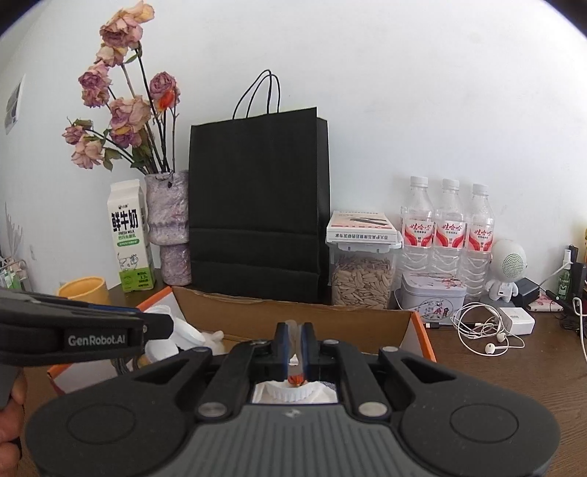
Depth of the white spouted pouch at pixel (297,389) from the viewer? 0.18 m
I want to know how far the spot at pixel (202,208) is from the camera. 0.48 m
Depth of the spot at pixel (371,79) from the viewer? 0.42 m
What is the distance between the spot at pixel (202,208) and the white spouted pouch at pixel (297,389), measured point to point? 0.39 m
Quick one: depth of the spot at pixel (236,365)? 0.08 m
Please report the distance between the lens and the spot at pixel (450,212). 0.41 m
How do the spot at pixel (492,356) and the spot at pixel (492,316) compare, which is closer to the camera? the spot at pixel (492,356)
